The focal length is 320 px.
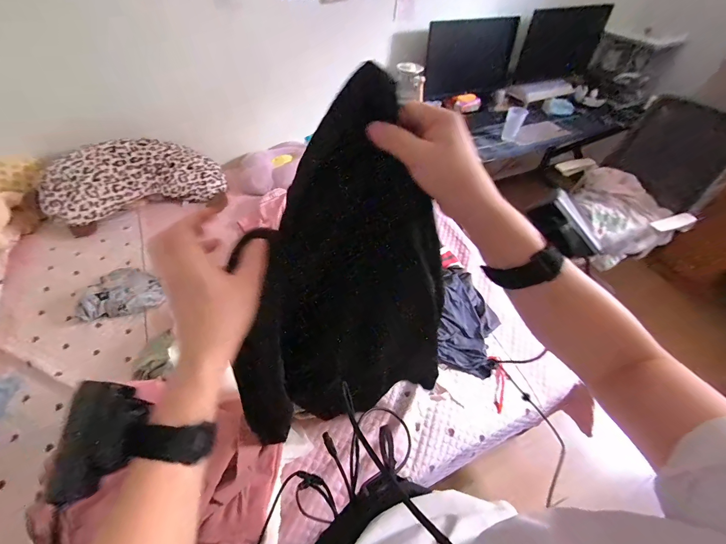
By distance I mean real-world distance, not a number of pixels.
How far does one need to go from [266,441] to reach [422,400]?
1.390 feet

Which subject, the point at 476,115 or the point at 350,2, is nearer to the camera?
the point at 350,2

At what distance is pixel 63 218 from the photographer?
1.185 meters

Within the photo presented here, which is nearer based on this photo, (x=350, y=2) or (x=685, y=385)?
(x=685, y=385)

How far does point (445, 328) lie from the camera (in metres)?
1.006

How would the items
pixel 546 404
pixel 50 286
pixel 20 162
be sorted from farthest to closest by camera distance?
pixel 20 162 → pixel 50 286 → pixel 546 404

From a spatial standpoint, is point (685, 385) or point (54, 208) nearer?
point (685, 385)

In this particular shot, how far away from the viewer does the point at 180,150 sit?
1357 millimetres

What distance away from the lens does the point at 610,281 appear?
154.6cm

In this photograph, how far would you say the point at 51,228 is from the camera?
49.37 inches

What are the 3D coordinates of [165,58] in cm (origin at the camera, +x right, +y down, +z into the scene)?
(-82.4, -89.2, 134.0)

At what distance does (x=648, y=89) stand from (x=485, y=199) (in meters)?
2.171

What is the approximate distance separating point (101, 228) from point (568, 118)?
8.821 ft

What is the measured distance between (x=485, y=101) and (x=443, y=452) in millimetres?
1927

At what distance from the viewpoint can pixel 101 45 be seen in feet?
4.077

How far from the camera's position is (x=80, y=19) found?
3.859ft

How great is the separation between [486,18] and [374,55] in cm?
61.6

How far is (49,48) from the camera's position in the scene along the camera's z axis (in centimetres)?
117.6

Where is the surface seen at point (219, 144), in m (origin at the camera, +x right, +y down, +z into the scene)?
(-0.704, -0.626, 1.570)

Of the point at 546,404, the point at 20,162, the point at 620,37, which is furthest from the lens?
the point at 620,37

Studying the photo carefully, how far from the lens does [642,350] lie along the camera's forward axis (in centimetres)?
27.8

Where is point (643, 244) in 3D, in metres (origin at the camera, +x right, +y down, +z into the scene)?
(1.292, -0.127, 1.474)

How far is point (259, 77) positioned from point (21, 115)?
0.906 metres
